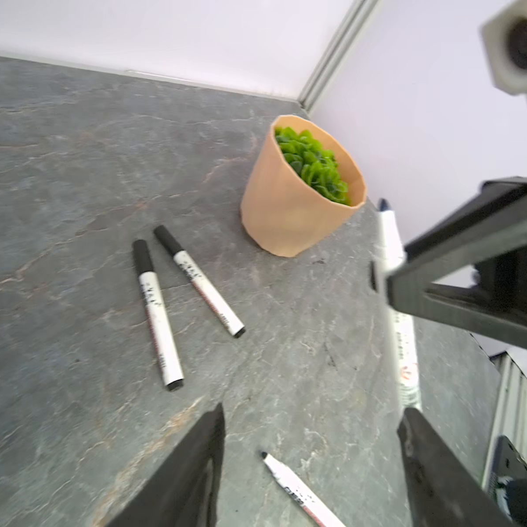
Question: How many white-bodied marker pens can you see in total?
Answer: You can see four white-bodied marker pens.

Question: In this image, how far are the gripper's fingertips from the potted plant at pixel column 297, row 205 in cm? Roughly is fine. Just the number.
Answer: 25

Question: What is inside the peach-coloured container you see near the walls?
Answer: A green leafy plant

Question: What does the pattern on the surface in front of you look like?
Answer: It is grey with thin, irregular veins, like marble or stone.

